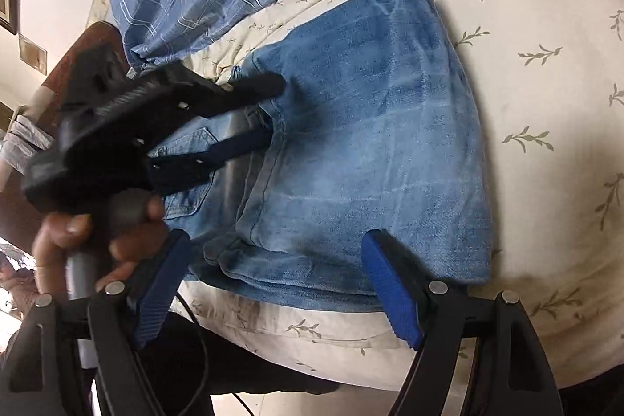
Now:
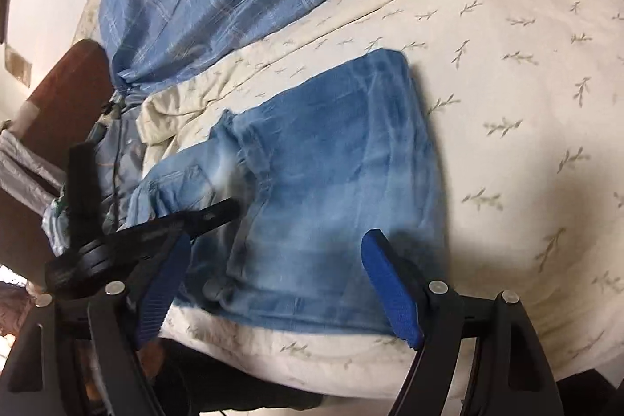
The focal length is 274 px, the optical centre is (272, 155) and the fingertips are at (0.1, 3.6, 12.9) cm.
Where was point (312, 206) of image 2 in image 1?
[335, 147]
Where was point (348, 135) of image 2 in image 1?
[372, 62]
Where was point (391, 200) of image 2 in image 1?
[428, 131]
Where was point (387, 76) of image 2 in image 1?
[411, 1]
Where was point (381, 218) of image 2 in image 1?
[417, 155]
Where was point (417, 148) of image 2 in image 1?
[453, 73]
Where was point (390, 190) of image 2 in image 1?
[427, 120]
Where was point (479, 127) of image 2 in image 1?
[514, 57]
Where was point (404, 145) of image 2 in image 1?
[438, 67]
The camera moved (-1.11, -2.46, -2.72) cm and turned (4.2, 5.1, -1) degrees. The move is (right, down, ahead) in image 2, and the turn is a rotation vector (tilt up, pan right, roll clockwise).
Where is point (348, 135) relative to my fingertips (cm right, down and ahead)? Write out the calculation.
Same point in image 1: (372, 62)
Lens distortion: too large to triangulate
Estimated depth ≈ 19.4 cm
Right of the camera = (x - centre x) × depth / focal length = (348 - 272) × 19.4 / 274 = 5.4 cm
Down from the camera = (y - centre y) × depth / focal length = (135 - 155) × 19.4 / 274 = -1.4 cm
Offset = (right, down, depth) - fingertips = (5.4, -1.4, 19.4) - (0.1, 3.6, 12.9) = (5.3, -5.0, 6.5) cm
Is that point where the fingertips would close? no
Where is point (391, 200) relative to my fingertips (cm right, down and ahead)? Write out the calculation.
Same point in image 1: (428, 131)
Lens distortion: too large to triangulate
Estimated depth ≈ 15.2 cm
Right of the camera ≈ 7.1 cm
Down from the camera ≈ 2.7 cm
Offset = (right, down, depth) - fingertips = (7.1, 2.7, 15.2) - (0.1, 3.6, 12.9) = (7.0, -0.9, 2.3) cm
Is that point where the fingertips would close? no
